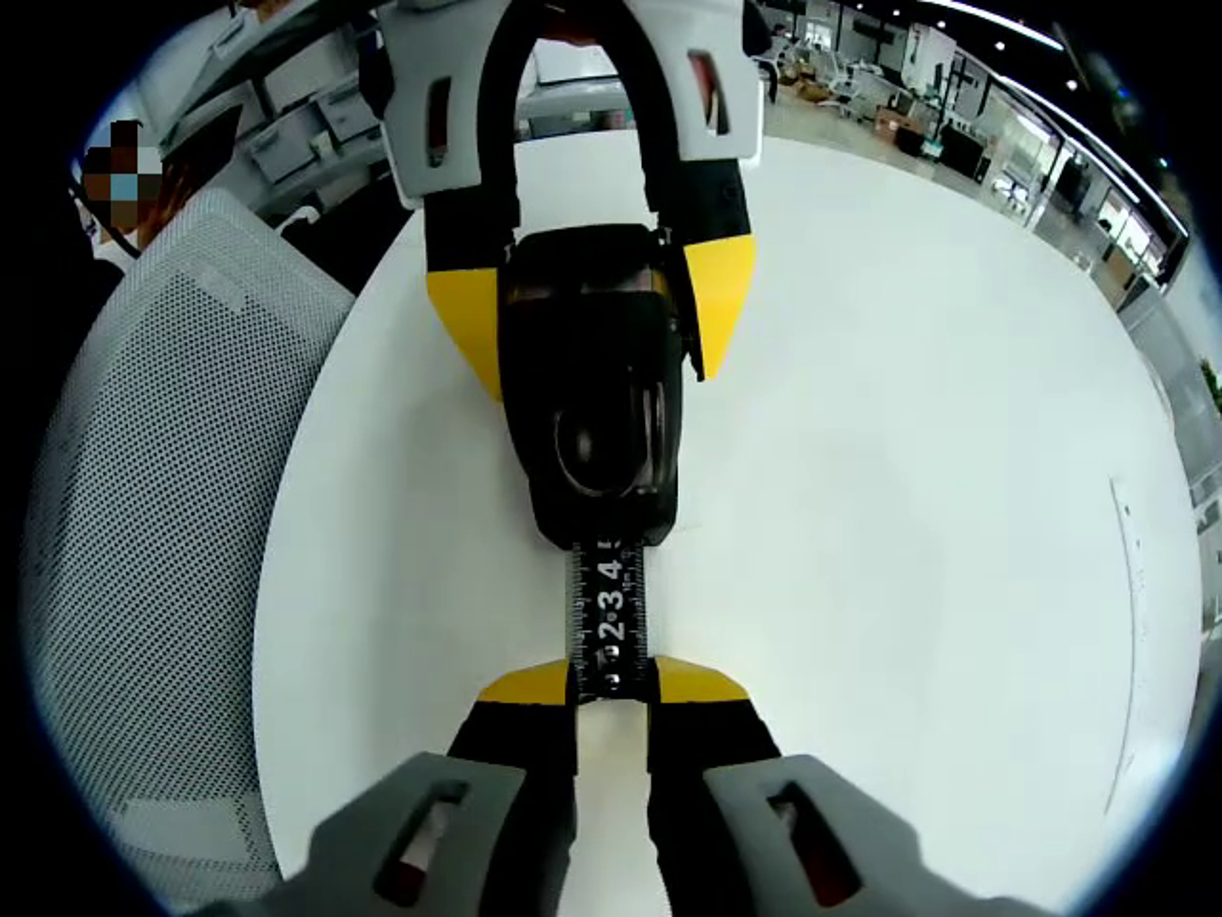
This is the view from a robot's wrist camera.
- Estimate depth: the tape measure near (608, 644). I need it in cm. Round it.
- about 11 centimetres
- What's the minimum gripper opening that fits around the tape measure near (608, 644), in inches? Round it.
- about 1 inch
